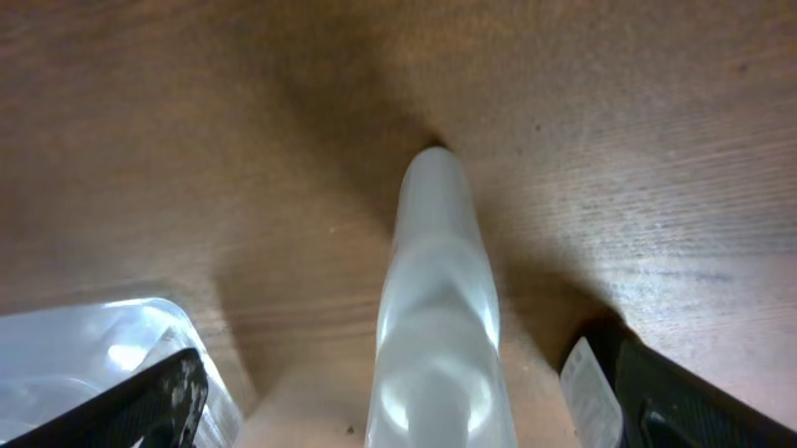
Q: how far are the fingertips from the white bottle, in centimetres? Digits only. Answer: 1.5
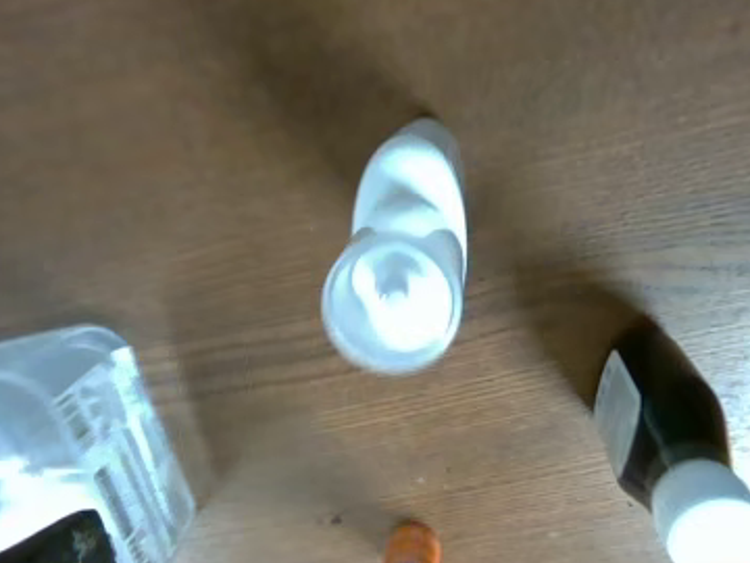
Q: how far are the fingertips from the dark bottle at (659,415), in centimetres? Digits only. Answer: 15.7
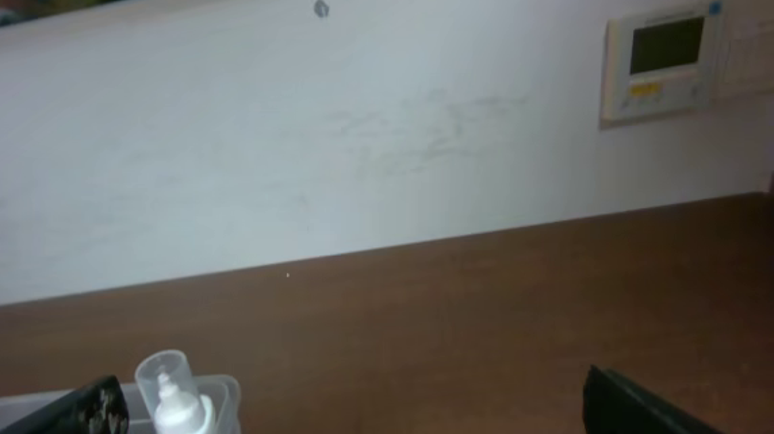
Q: how far are the fingertips from the white bottle, in centimetres? Digits only. Answer: 20.2
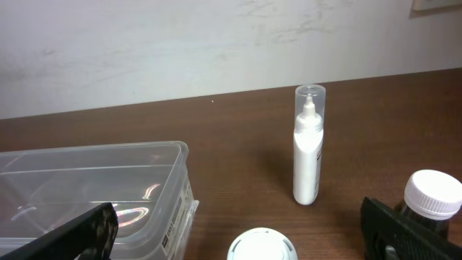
Q: how far are the fingertips from the white bottle at (308,133), in centimetres? Digits only. Answer: 17.6
